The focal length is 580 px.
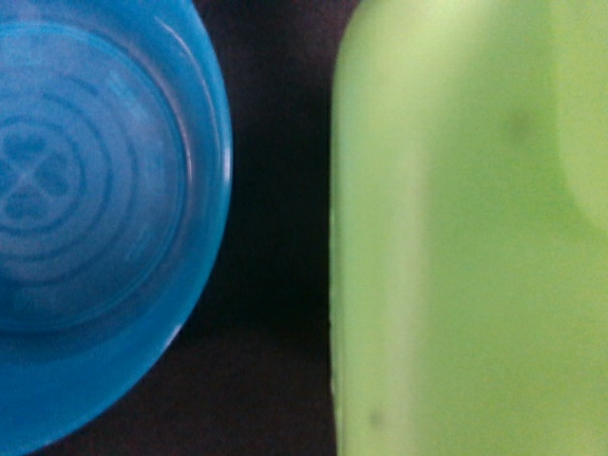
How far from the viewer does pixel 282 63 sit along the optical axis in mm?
153

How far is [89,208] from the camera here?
15.3 centimetres

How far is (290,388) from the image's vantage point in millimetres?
154

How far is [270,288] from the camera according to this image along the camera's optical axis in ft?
0.50

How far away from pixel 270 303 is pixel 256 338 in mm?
10

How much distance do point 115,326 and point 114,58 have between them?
7.0 centimetres

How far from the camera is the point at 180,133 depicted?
0.15 meters

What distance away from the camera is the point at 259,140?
153 mm

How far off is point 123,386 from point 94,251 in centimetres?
5.3

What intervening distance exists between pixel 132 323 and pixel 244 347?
0.03 m

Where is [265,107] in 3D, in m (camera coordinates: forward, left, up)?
(0.153, 0.011, 0.032)

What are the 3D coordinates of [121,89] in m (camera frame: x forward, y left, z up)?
(0.153, 0.048, 0.037)

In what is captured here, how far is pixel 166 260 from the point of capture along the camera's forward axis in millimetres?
153

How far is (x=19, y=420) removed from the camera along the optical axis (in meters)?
0.12

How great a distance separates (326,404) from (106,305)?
2.50 inches

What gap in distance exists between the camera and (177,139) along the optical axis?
15.3 cm

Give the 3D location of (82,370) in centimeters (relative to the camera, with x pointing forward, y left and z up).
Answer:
(13.8, 5.3, -3.4)

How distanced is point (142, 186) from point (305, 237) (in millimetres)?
45
